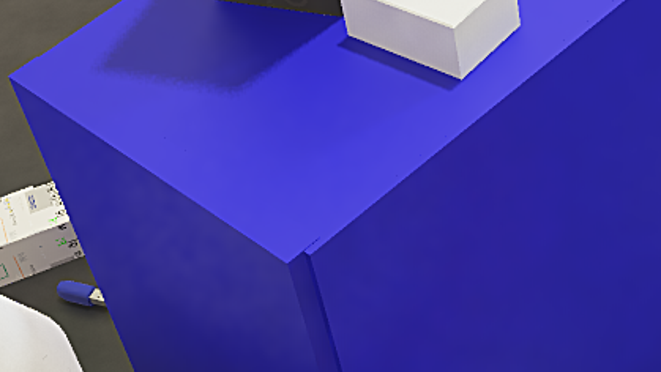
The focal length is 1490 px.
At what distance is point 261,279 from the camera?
607 mm

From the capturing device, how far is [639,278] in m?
0.77

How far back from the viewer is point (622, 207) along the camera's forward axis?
72.9 cm

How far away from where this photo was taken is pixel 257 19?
2.279 ft

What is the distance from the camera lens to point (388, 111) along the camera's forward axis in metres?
0.63

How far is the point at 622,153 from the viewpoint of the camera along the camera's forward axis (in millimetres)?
707

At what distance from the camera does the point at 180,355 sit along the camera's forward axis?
0.76 meters

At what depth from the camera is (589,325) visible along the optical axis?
0.76 metres
